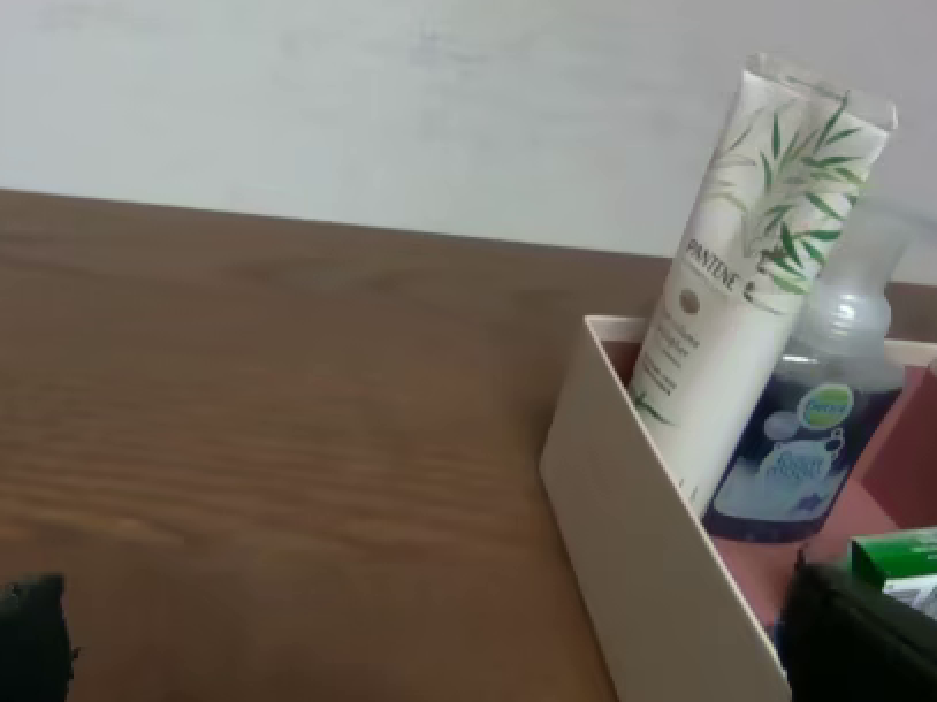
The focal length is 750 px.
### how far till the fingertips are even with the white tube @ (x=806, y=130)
Approximately 7.1 inches.

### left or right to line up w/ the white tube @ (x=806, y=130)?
Right.

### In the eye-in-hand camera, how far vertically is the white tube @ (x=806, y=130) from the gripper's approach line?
1.1 inches up.

